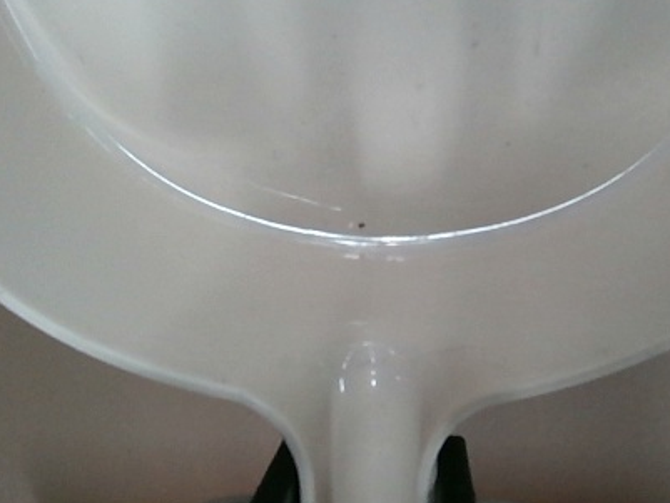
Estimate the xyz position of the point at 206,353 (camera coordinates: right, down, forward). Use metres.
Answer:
(-0.027, 0.022, 0.144)

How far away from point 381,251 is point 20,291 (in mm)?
84

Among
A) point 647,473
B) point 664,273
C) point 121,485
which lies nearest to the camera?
point 664,273

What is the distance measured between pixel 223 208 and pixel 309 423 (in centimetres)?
6.8

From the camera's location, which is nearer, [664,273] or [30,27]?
[664,273]

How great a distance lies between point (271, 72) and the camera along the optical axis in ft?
0.553

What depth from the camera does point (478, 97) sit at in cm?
16.3

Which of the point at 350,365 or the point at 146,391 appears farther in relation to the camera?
the point at 146,391

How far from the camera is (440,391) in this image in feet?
0.457

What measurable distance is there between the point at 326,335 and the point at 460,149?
5.9 cm

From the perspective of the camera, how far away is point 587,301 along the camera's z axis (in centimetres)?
14.3

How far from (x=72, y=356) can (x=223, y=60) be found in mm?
168

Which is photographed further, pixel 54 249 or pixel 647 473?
pixel 647 473

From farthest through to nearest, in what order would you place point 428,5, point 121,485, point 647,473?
point 121,485
point 647,473
point 428,5

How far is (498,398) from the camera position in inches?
5.32

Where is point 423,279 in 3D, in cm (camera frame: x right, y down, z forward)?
(2.3, 0.7, 16.5)

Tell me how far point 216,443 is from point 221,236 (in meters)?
0.153

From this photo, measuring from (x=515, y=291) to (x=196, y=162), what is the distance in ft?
0.297

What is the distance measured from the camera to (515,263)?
0.524 feet

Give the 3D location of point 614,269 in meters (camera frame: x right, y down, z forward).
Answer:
(0.065, 0.004, 0.144)

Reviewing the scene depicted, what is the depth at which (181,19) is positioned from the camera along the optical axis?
16.7cm

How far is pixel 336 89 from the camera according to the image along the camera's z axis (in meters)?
0.168

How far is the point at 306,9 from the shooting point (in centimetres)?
16.1
